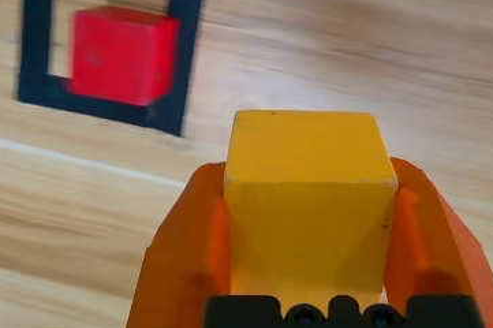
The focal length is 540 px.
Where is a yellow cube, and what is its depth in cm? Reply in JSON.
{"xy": [312, 182], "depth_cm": 12.3}
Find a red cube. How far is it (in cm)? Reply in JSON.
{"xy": [123, 62], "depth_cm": 25.8}
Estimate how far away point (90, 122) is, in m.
0.313
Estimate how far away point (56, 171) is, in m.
0.326
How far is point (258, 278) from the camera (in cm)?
13.8
